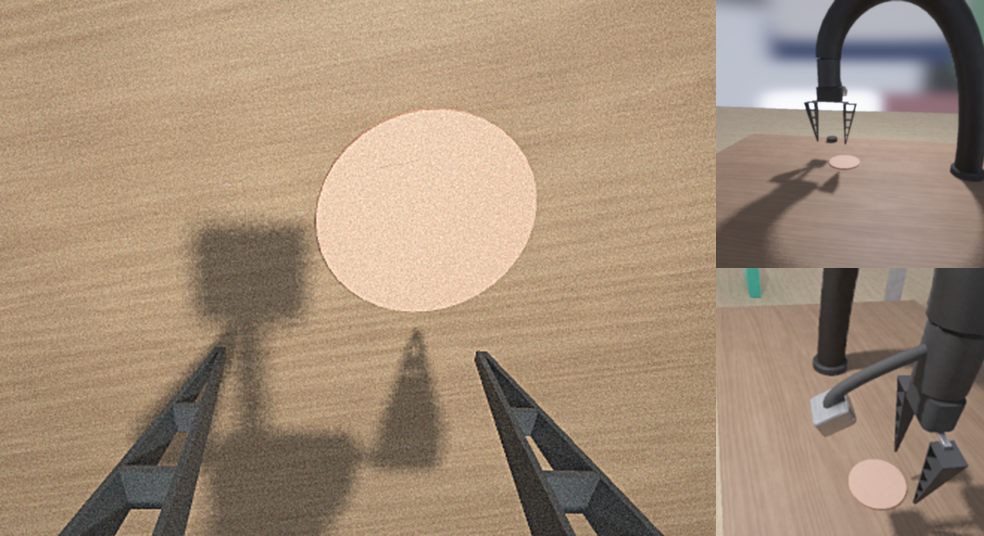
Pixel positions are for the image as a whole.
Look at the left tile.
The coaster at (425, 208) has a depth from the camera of 216 mm.
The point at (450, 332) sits 257 mm from the camera.
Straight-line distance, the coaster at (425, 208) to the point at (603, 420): 184 mm.
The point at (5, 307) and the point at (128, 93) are 132 mm apart.
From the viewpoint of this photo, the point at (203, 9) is 174 mm away.
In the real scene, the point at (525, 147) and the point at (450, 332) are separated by 100 mm, point to point.
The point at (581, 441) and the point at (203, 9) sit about 309 mm from each other.
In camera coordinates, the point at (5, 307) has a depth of 232 mm.
